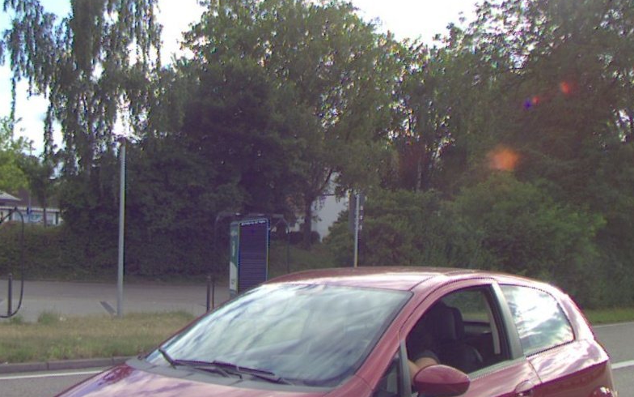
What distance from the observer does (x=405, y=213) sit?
80.2 ft

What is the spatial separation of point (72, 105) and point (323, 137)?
641 inches

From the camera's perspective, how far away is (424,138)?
2208 inches

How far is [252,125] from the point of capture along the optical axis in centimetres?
3684

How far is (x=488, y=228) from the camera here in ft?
92.4

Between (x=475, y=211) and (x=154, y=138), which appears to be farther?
(x=154, y=138)

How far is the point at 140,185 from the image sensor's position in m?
33.6

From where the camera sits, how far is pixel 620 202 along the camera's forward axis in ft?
121

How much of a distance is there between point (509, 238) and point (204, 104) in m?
15.4

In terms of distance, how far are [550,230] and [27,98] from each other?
21.1 metres

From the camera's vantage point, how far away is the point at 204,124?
3614 cm

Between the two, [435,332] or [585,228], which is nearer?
[435,332]

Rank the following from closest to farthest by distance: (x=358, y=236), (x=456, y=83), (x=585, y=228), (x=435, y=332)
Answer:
(x=435, y=332)
(x=358, y=236)
(x=585, y=228)
(x=456, y=83)

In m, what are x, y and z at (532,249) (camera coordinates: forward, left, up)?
(28.05, -6.89, -1.66)

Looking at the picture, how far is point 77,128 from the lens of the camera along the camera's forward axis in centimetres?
3302

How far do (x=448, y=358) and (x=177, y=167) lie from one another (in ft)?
115

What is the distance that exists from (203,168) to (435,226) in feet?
44.2

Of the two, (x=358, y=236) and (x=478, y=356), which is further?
(x=358, y=236)

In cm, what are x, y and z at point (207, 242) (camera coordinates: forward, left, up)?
(3598, 498, -190)

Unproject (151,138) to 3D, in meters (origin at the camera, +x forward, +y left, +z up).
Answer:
(32.72, 6.84, 2.43)

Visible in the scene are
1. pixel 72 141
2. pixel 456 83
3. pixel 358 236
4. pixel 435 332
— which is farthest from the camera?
pixel 456 83

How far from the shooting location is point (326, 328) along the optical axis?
4.95 meters

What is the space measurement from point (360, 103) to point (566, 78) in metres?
12.8
